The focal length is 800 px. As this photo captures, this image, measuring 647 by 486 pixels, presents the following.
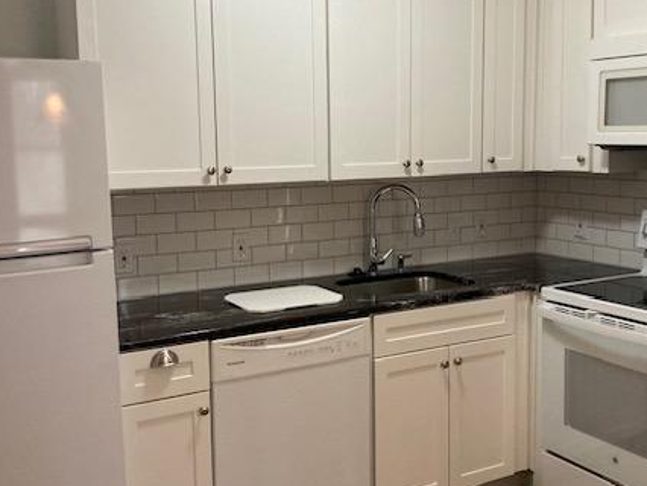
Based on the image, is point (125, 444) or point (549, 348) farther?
point (549, 348)

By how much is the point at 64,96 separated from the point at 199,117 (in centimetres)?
66

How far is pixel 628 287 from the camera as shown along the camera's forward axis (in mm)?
3041

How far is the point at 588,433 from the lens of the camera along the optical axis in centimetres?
297

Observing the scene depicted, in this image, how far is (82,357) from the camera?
225 cm

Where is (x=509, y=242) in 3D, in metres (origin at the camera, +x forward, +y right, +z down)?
(3.92, 0.92, 0.00)

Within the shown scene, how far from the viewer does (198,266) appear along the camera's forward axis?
3.15m

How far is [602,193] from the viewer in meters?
3.60

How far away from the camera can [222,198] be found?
318 centimetres

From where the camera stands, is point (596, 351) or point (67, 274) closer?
point (67, 274)

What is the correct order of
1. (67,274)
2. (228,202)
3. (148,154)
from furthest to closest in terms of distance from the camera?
(228,202), (148,154), (67,274)

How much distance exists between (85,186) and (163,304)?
818 millimetres

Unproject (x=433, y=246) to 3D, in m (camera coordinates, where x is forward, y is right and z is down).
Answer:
(3.68, 0.51, 0.02)

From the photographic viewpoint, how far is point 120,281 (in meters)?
3.01

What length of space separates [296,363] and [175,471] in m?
0.52

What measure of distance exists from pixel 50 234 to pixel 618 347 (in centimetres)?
191

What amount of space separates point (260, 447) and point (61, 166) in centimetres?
115

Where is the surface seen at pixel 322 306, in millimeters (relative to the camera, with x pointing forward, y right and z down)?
(2838, -2, 223)

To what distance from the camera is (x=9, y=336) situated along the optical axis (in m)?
2.14

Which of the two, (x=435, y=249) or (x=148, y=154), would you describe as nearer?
(x=148, y=154)

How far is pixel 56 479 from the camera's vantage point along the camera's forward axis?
2252 millimetres

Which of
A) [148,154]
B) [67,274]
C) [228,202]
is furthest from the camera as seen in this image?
[228,202]

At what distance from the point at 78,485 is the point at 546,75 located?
2454 millimetres
